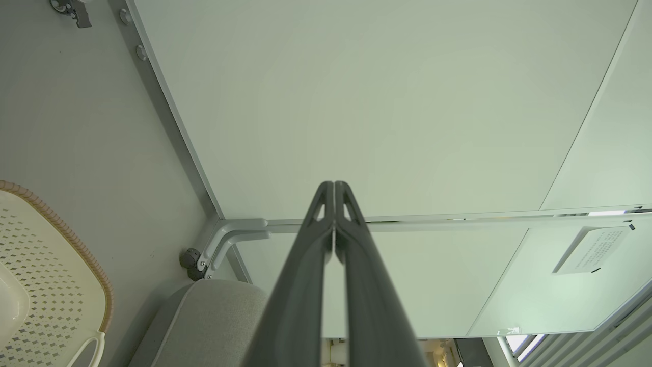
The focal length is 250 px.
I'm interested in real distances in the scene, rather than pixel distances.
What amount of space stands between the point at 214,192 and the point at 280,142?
31.8 cm

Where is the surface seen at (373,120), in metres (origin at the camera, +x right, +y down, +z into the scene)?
(0.131, -0.155, 0.694)

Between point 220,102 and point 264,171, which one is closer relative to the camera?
point 220,102

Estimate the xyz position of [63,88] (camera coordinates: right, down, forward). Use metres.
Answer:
(-0.517, -0.174, 0.463)

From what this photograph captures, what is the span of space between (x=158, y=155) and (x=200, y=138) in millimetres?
127

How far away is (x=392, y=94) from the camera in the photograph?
2.125ft

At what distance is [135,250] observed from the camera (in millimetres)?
622

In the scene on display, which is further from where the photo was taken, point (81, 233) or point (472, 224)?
point (472, 224)

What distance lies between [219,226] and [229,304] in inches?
14.37

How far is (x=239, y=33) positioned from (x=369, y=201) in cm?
62.2

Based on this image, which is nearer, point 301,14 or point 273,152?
point 301,14

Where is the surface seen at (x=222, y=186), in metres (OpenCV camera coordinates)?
(-0.354, 0.033, 0.850)

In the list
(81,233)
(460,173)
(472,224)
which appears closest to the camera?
(81,233)

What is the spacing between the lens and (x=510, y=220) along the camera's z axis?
0.862 metres

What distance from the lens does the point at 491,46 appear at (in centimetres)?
56.2

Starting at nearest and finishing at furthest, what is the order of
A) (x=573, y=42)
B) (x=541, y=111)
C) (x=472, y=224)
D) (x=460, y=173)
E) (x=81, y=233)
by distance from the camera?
(x=81, y=233), (x=573, y=42), (x=541, y=111), (x=460, y=173), (x=472, y=224)

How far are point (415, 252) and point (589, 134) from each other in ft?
2.132

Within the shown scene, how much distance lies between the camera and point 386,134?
716 millimetres

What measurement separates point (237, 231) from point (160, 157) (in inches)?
15.61

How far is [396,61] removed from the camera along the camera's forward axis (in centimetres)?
60.1

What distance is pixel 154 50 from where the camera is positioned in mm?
603

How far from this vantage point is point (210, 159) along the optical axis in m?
0.788

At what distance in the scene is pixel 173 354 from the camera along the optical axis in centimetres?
52.8
